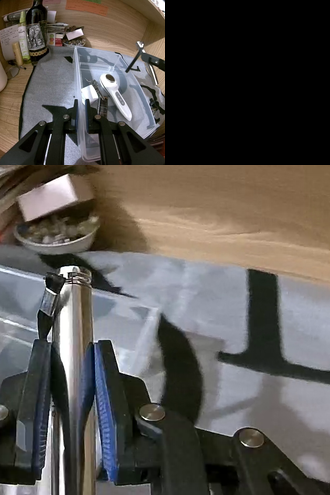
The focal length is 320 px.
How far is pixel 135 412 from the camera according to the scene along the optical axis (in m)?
0.087

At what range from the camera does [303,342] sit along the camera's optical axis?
13.42 inches

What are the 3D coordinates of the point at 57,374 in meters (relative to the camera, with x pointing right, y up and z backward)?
(-0.037, -0.016, -0.110)

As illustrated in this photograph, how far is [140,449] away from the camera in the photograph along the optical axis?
7.8 centimetres

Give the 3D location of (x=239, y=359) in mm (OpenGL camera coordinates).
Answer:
(75, -31, -319)

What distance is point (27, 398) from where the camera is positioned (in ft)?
0.272

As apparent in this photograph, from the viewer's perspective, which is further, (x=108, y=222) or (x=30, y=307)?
(x=108, y=222)

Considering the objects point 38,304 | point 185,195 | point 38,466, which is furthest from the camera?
point 185,195

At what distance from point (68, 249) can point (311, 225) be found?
1.048 feet

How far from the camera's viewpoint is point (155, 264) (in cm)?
39.8

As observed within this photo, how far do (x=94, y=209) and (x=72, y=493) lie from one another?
37.6 centimetres

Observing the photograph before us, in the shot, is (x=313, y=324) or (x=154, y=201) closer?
(x=313, y=324)

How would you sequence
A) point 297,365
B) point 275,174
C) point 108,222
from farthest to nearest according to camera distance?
point 108,222, point 275,174, point 297,365

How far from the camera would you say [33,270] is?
13.55 inches

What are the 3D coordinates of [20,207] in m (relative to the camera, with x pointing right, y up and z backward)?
(-0.170, 0.147, -0.341)

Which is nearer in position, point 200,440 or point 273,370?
point 200,440

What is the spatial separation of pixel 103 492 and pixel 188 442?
0.173m

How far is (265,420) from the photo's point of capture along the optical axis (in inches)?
10.86

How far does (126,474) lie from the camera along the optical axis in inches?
2.86

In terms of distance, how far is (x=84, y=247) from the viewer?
378 millimetres

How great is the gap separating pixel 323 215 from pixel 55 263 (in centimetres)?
35.3

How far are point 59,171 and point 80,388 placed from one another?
0.318 meters

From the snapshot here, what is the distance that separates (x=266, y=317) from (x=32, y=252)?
28.3 cm
